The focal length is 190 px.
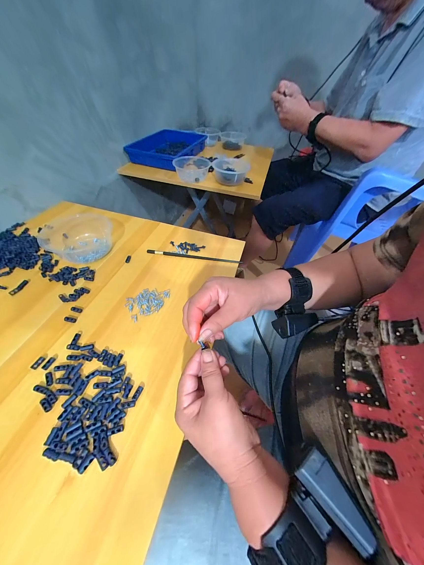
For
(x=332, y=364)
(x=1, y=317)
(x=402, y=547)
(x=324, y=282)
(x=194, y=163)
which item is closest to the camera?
(x=402, y=547)

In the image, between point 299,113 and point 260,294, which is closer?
point 260,294

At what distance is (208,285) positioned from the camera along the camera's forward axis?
0.242 m

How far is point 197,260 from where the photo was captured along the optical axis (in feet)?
1.489

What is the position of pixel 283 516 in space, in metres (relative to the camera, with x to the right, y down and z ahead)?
(0.057, 0.187, 0.152)

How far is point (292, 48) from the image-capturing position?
853mm

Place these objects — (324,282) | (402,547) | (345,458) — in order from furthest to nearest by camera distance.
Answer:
(324,282), (345,458), (402,547)

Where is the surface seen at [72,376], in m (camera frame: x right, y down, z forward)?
(-0.203, 0.137, 0.277)

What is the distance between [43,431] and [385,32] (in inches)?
40.74

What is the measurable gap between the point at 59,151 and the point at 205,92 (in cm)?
95.3

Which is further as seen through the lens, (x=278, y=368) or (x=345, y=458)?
(x=278, y=368)

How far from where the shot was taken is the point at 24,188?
0.481m

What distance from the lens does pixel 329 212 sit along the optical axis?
68.1cm

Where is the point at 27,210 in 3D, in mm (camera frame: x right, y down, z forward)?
(-481, -189, 495)

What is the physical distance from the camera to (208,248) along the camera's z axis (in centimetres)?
48.5

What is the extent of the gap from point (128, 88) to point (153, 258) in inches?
33.17

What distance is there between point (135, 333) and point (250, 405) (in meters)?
0.566

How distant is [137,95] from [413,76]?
3.125 ft

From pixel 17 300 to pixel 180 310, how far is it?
29.9cm

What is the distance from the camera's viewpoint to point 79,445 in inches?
8.98

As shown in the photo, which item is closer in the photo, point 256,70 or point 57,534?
point 57,534

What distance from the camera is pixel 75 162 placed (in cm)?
59.0

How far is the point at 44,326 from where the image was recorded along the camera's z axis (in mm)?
321
